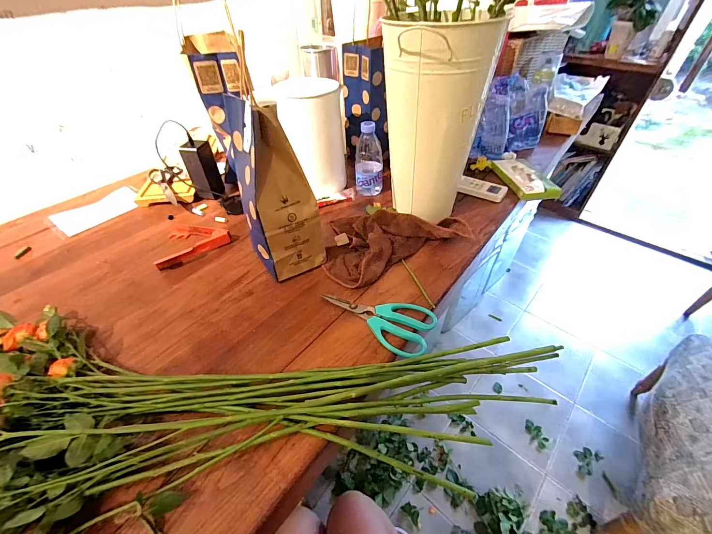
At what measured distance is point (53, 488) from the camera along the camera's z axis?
312 mm

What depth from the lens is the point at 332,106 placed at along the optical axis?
2.169 ft

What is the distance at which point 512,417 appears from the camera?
1.099 metres

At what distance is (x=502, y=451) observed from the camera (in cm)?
102.0

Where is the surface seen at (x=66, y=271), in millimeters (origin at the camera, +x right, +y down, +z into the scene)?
(-546, 8, 596)

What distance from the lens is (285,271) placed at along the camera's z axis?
0.546 meters

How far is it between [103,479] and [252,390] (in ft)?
0.530

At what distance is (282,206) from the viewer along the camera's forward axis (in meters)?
0.480

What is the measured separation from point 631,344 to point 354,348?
161.0cm

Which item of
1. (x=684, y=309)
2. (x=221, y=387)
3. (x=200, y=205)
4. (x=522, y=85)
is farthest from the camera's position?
(x=684, y=309)

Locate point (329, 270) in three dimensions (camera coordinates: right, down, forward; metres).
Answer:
(-0.048, 0.006, 0.572)

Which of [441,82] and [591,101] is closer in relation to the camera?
[441,82]

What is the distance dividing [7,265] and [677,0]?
247.5 centimetres

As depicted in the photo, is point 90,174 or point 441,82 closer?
point 441,82

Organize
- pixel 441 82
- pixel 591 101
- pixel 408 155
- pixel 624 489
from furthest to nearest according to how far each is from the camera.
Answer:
pixel 591 101
pixel 624 489
pixel 408 155
pixel 441 82

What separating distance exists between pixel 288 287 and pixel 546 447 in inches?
40.80

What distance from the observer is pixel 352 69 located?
0.754 metres

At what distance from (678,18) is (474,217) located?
5.503 ft

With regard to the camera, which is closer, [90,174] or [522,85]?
[522,85]

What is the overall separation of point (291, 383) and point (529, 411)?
41.63 inches

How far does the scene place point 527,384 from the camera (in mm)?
1163

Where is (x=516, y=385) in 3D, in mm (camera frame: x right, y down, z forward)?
(593, 438, 1168)

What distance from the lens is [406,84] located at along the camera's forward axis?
0.502 m
